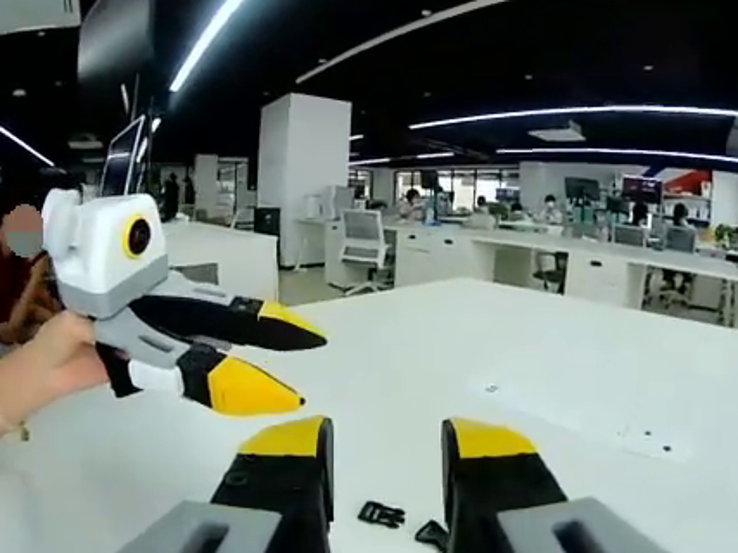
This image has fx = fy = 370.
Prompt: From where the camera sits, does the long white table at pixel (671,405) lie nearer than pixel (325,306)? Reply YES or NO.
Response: YES

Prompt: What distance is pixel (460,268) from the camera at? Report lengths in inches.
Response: 112.7 inches

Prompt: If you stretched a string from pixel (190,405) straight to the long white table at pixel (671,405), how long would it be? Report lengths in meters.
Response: 0.578 meters

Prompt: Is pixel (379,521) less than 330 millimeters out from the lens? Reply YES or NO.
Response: YES

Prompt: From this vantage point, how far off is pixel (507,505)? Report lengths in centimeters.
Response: 6.3 centimeters

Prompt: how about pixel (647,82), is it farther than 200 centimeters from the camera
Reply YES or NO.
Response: YES

